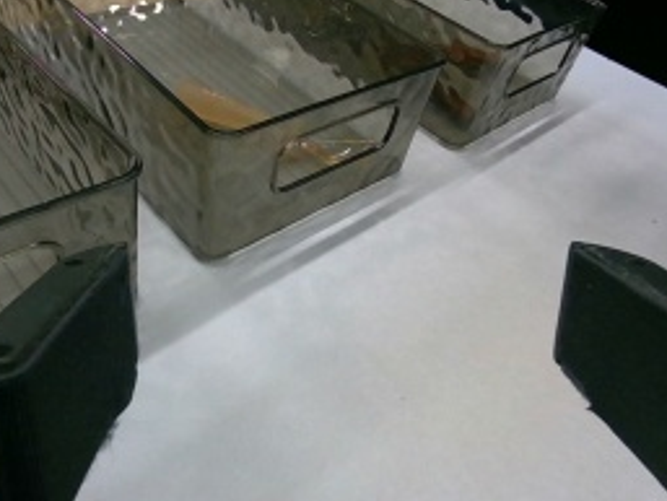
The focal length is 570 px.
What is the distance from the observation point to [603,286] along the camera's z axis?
80mm

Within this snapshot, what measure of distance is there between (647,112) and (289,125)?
0.382 metres

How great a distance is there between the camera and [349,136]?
33.3 centimetres

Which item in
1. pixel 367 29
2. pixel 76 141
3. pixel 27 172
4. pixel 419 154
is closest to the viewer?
pixel 76 141

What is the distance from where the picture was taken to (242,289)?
0.865 feet

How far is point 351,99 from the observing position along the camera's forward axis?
0.257 m

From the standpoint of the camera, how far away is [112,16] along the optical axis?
1.360 feet

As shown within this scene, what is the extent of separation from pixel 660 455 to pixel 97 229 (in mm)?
176

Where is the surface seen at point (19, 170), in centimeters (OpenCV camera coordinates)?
(-16.2, -4.1, 27.9)

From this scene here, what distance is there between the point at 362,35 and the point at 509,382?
0.213m

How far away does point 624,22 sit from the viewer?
65.6cm

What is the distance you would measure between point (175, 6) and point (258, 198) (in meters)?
0.272

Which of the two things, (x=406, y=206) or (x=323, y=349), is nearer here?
(x=323, y=349)

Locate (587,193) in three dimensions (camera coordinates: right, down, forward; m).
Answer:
(0.168, -0.038, 0.380)

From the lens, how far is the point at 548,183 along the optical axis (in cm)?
37.8

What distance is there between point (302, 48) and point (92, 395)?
334 mm

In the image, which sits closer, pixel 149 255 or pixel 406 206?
pixel 149 255

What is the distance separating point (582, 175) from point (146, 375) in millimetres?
316

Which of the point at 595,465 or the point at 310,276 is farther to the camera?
the point at 310,276

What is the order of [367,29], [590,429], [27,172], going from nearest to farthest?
[590,429]
[27,172]
[367,29]

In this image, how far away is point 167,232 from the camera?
0.277 meters

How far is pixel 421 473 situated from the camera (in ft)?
0.721

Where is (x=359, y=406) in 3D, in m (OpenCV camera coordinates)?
(0.010, 0.064, 0.234)
